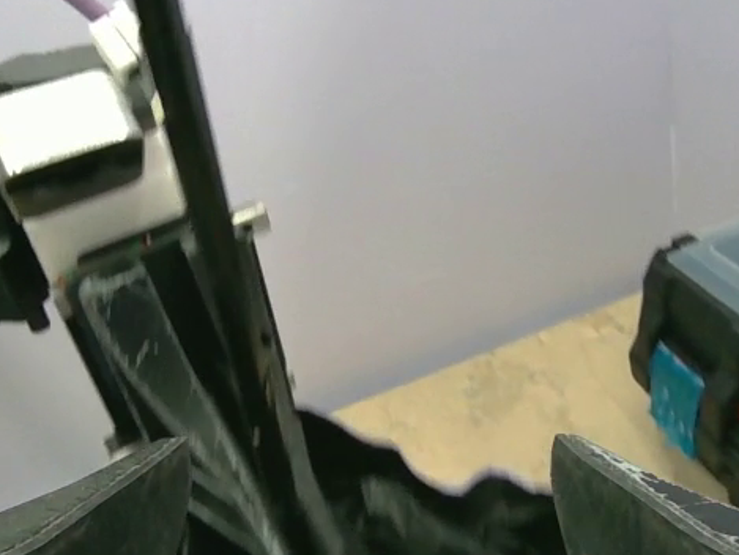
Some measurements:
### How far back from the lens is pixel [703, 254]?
roughly 593 mm

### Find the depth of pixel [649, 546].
roughly 90 mm

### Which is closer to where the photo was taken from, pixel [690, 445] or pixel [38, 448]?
pixel [690, 445]

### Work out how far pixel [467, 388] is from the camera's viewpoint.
roughly 843 mm

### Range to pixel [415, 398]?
roughly 853 mm

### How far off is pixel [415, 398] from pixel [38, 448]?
roughly 460 mm

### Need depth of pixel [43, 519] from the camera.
roughly 89 mm

